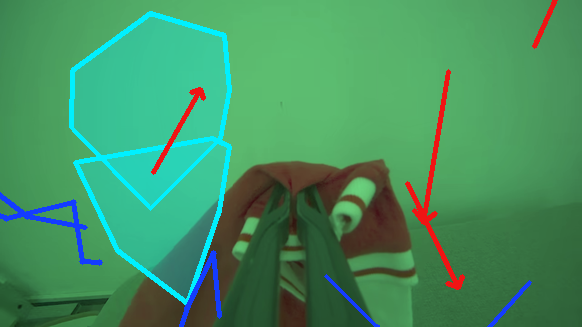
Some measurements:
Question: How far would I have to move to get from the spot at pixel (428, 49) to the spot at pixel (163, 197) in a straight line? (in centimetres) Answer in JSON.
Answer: {"answer_cm": 60.0}

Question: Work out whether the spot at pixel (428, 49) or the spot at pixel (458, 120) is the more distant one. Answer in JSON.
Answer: {"answer": "spot at pixel (458, 120)"}

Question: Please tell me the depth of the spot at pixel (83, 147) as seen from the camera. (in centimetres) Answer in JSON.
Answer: {"answer_cm": 44.0}

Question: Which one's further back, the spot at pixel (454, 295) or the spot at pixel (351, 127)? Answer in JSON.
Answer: {"answer": "spot at pixel (351, 127)"}

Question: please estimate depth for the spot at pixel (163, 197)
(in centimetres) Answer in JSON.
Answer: {"answer_cm": 50.2}

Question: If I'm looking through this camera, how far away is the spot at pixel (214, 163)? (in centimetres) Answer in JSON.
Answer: {"answer_cm": 46.1}

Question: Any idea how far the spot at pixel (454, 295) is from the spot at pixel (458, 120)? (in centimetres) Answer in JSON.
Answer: {"answer_cm": 31.1}

